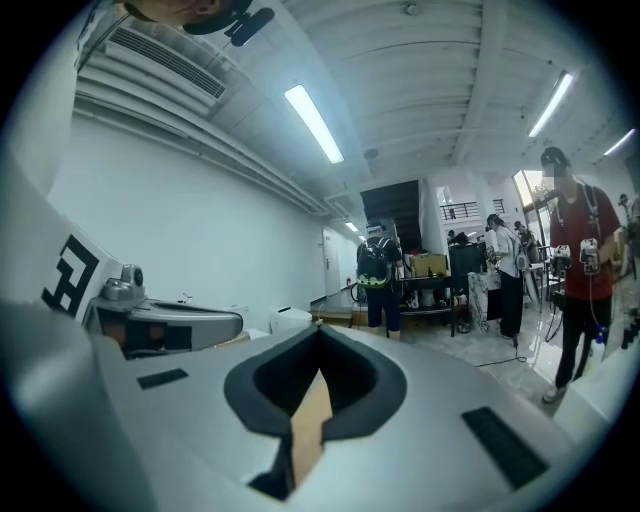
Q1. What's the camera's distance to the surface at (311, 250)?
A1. Looks like 140.6 in.

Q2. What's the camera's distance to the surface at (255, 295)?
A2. Looks like 76.7 in.

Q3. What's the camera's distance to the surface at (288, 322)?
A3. Looks like 75.1 in.

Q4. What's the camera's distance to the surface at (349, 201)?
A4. Looks like 137.4 in.

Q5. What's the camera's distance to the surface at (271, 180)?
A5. Looks like 83.1 in.

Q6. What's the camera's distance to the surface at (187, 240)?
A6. Looks like 49.6 in.

